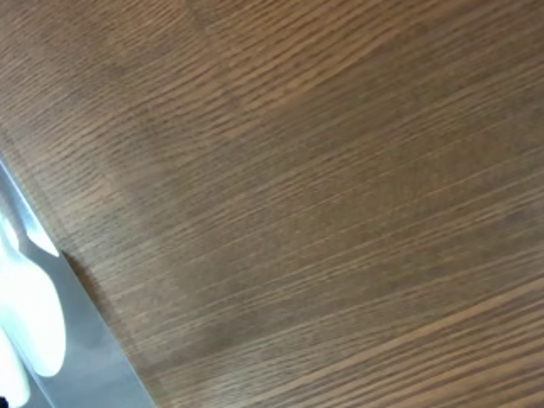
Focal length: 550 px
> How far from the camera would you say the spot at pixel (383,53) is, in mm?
Around 230 mm.
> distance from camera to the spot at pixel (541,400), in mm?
Looks like 246 mm.
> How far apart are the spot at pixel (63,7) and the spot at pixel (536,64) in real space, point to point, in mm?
Roughly 207 mm in a straight line.
